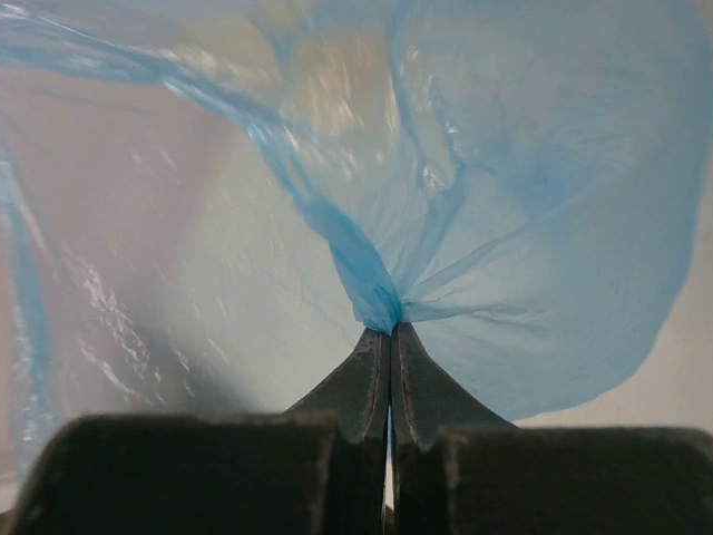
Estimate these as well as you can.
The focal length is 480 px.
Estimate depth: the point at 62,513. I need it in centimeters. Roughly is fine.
Approx. 3 centimeters.
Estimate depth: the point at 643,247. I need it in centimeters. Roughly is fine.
Approx. 47 centimeters.
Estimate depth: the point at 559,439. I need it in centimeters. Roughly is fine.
Approx. 3 centimeters.
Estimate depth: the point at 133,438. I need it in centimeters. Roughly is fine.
Approx. 3 centimeters.
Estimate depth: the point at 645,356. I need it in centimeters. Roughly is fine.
Approx. 44 centimeters.
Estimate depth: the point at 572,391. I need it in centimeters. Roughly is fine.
Approx. 47 centimeters.
